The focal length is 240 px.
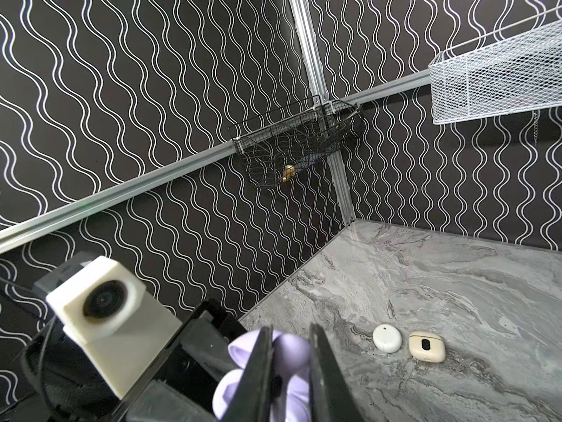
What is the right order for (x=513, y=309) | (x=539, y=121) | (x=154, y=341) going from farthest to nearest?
(x=539, y=121), (x=513, y=309), (x=154, y=341)

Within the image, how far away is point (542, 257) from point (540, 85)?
0.342m

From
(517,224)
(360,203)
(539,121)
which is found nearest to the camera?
(539,121)

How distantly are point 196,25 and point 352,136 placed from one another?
52.2 centimetres

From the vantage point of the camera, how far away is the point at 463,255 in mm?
548

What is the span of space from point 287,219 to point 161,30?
1.777 ft

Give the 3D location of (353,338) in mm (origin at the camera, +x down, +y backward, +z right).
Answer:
(237, -467, 145)

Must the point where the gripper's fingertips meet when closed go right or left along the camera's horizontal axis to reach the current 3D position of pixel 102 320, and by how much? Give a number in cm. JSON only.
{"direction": "left", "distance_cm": 9.9}

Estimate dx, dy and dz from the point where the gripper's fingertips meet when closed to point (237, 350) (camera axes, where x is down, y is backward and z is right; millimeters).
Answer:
(16, -23, -24)

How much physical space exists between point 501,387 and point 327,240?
0.601 metres

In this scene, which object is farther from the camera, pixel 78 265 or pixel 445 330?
pixel 445 330

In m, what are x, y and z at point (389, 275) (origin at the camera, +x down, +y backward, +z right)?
(0.149, -0.579, 0.269)

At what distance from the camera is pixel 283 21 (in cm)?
67.9

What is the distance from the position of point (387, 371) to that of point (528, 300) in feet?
0.937

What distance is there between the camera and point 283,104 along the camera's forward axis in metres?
0.709

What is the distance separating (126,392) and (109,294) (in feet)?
0.223

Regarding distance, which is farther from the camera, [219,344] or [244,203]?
[244,203]

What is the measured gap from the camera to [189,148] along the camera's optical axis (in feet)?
1.838

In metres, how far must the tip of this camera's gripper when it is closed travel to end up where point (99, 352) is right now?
0.120

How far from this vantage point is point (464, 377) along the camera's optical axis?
0.350m

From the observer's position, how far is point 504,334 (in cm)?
37.8

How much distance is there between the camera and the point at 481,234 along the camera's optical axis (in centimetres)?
60.2

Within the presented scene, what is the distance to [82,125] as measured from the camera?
1.457 ft

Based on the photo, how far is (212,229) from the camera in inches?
24.32

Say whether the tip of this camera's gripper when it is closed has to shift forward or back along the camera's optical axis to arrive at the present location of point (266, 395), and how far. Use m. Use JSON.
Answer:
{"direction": "back", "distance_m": 0.034}

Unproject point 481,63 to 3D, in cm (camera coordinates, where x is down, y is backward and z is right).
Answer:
(-23.9, -38.8, 34.8)

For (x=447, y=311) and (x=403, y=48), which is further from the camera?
(x=403, y=48)
